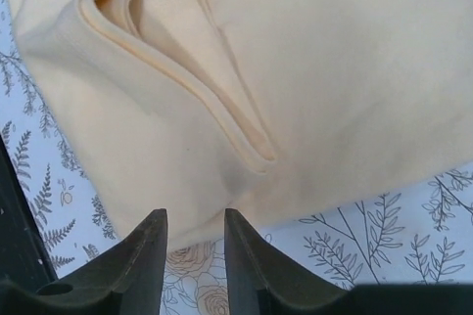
Prompt: Pretend the robot grabs the bare floral table covering @ (440, 230) and brings it to the cloth @ (242, 62). Does the gripper carry it left or right in the frame?
A. left
B. right
Response: A.

Prompt: Down or up: in the picture, where is the cloth @ (242, 62) compared with the bare floral table covering @ (440, 230)?
A. up
B. down
Response: A.

